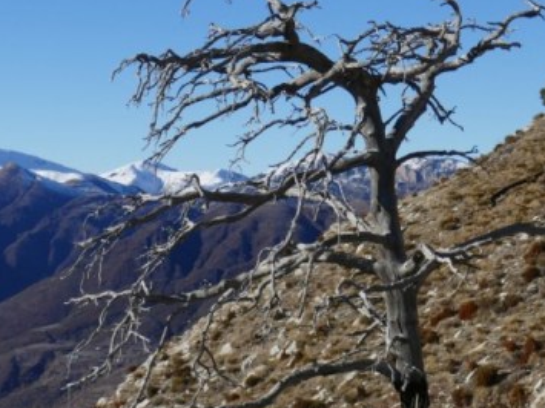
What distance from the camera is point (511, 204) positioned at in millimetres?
32446

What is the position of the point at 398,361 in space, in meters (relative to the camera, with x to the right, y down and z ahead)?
(1.58, 2.00, 11.57)

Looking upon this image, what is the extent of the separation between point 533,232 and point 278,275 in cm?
332

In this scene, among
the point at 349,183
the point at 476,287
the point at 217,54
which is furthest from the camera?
the point at 476,287

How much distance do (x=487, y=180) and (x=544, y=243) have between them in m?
11.1

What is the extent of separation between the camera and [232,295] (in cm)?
1084

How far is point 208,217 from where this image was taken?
1186cm

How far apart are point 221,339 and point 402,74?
23.9 meters

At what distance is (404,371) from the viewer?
11.4 metres

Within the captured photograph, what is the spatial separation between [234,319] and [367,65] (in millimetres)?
24857

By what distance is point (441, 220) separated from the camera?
34.6m

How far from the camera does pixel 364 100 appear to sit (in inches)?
449

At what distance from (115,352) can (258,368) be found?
18469 mm

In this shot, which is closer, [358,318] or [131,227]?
[131,227]

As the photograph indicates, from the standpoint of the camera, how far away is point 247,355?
98.3 ft

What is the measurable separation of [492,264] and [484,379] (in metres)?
7.97

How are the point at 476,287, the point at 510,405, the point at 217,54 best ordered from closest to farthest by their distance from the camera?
the point at 217,54 → the point at 510,405 → the point at 476,287

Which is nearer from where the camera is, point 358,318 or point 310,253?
point 310,253

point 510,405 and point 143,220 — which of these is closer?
point 143,220

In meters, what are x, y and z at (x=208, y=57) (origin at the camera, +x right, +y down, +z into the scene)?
(-0.76, -1.71, 10.28)

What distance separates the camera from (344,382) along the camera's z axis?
23617 mm

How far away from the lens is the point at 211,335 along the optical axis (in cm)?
3550

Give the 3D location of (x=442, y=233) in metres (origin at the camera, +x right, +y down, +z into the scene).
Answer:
(6.07, 1.07, 32.80)
